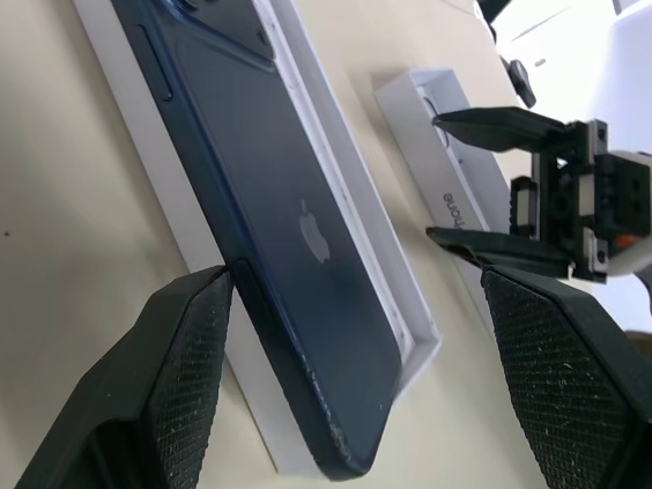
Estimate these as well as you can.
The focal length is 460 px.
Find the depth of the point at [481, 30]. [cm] 63.4
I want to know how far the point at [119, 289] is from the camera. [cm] 12.3
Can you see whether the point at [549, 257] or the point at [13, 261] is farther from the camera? point at [549, 257]
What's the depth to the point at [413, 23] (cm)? 41.1
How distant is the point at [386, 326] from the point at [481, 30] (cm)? 60.6
